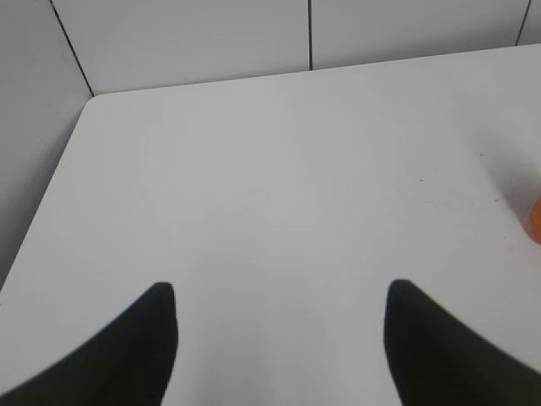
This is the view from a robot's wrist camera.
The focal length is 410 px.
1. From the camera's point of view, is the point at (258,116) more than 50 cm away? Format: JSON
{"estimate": true}
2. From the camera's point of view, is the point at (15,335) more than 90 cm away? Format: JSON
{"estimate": false}
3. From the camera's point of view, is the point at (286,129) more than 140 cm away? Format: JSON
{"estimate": false}
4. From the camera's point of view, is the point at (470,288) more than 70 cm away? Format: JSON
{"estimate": false}
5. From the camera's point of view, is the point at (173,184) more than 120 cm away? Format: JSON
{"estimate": false}
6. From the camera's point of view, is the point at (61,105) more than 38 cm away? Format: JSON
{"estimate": true}
